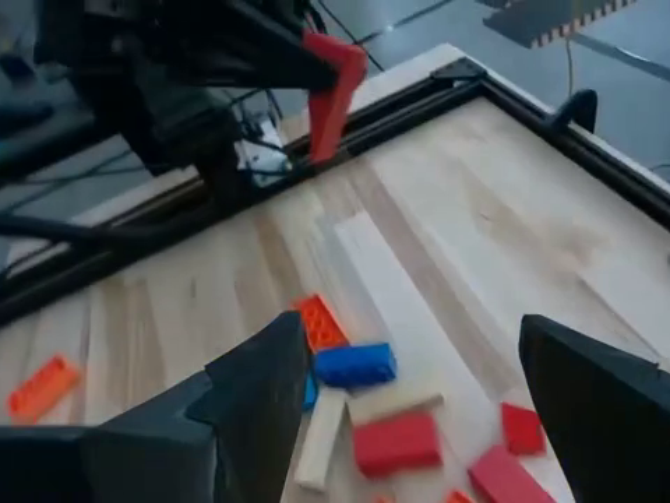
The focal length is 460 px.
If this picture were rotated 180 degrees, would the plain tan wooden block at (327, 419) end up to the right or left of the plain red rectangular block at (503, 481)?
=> Right
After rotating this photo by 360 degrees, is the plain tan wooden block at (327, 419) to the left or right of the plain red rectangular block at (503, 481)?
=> Left
